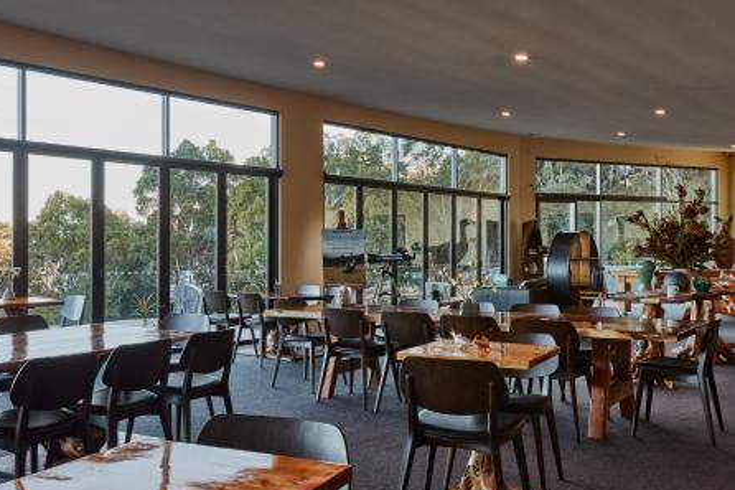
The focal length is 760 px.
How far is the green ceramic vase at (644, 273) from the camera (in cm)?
799.0
